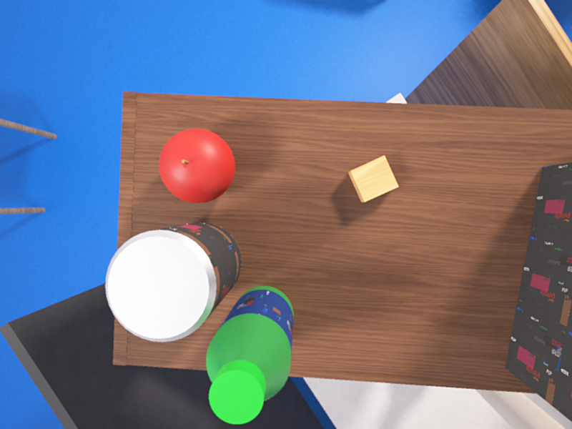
Depth reading at the bottle at (250, 354)?
(a) 0.95 metres
(b) 0.46 metres
(c) 0.11 metres
(d) 0.22 metres
d
Of the block at (373, 179) and the can at (171, 279), which has the smaller depth?
(a) the can
(b) the block
a
What depth would a depth sensor at the camera report for the surface at (49, 74)?
(a) 0.94 metres
(b) 1.32 metres
(c) 0.67 metres
(d) 1.86 metres
d
whats closer to the camera the surface at (287, 36) or the surface at (146, 322)
(a) the surface at (287, 36)
(b) the surface at (146, 322)
b
Along the viewing direction, how far away is the surface at (36, 108)?
(a) 1.12 metres
(b) 1.86 metres
b
Distance of the bottle at (250, 354) relative to the can at (171, 279)?
(a) 0.07 metres
(b) 0.05 metres
a
